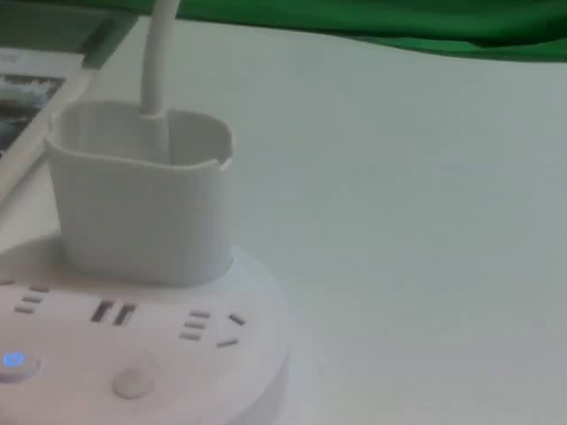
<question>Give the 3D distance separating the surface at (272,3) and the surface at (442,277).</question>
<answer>Around 12.9 in</answer>
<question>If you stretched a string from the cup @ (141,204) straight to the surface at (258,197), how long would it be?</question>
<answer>Around 5.2 in</answer>
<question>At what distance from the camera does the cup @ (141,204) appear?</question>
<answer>Around 12.4 in</answer>
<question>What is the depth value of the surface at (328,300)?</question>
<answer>Around 14.7 in</answer>
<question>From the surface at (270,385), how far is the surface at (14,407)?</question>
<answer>Around 3.4 in</answer>
